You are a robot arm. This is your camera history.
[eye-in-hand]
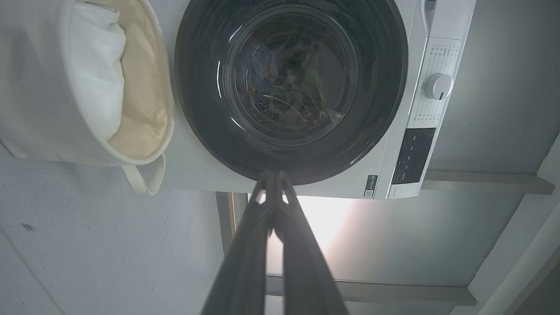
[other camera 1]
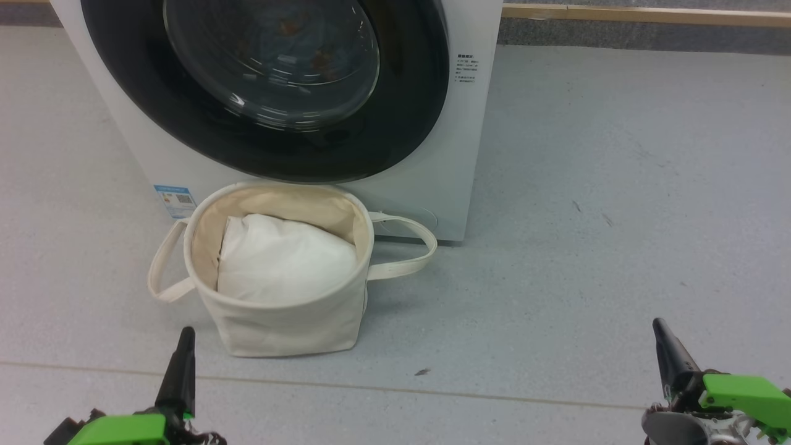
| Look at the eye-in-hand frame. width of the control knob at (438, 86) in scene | 5.7 cm |
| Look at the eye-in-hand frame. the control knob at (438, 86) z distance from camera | 43.9 cm |
